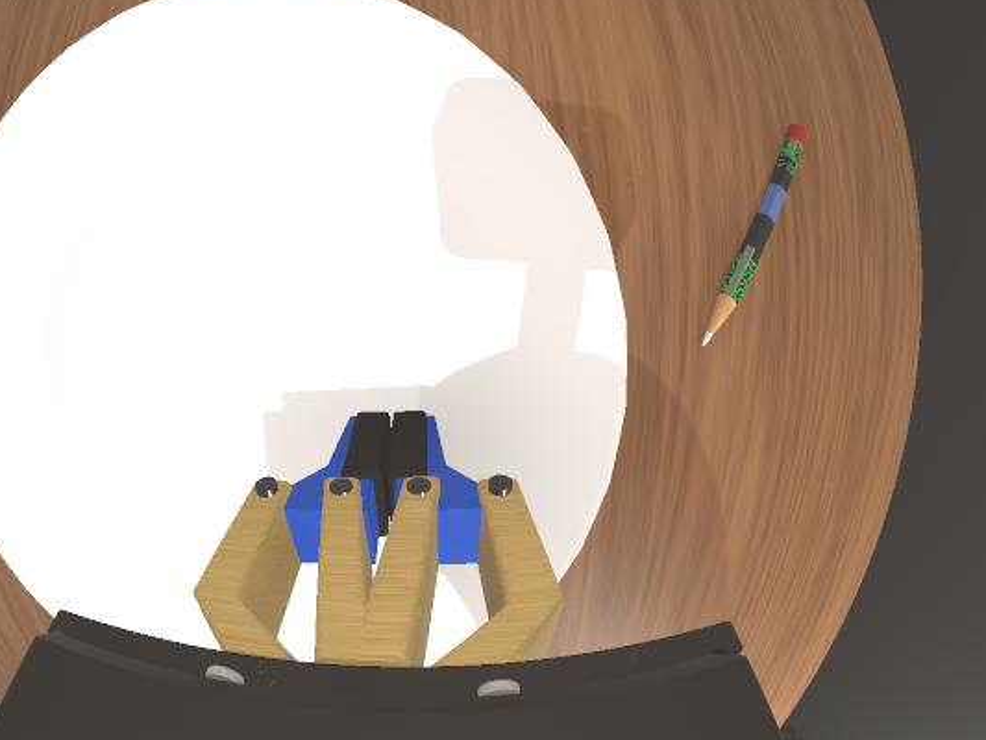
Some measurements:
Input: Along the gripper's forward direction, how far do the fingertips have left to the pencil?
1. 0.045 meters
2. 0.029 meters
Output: 2.
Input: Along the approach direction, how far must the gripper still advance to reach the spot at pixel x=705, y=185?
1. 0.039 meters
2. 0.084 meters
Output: 1.
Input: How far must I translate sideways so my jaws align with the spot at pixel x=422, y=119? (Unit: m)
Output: Right: 0.008 meters.
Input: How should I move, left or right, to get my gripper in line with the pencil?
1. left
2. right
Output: 2.
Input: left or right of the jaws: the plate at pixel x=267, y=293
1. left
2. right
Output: 1.
